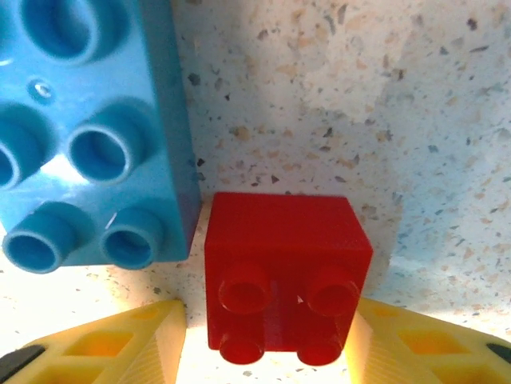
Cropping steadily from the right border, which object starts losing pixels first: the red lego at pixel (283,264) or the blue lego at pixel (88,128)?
The red lego.
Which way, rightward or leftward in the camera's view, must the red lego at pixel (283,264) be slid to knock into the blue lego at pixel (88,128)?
Leftward.
